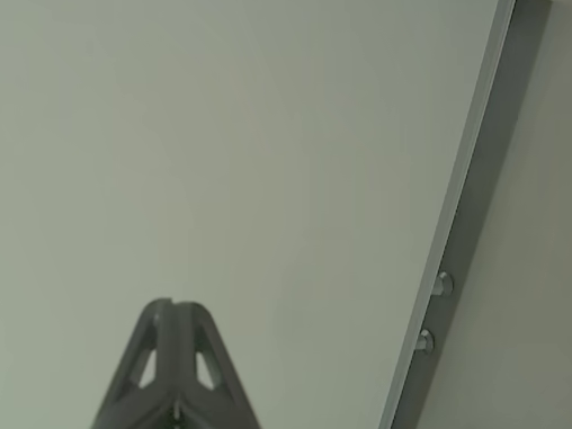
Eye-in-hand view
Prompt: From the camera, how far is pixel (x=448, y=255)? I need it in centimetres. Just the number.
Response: 87.0

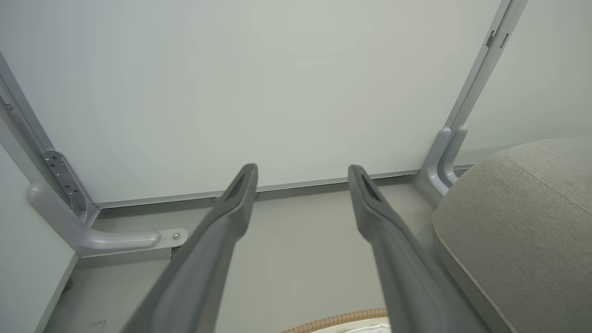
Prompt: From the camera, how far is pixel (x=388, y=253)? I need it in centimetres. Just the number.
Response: 6.6

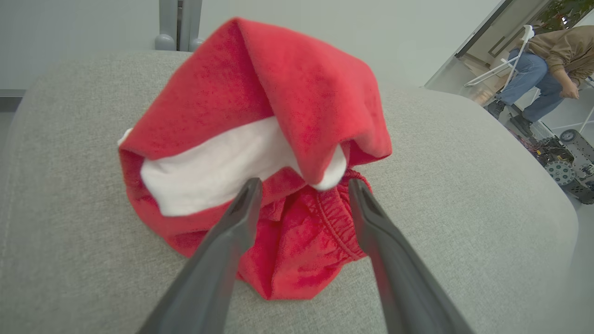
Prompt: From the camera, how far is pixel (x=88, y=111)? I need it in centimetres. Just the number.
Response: 18.3

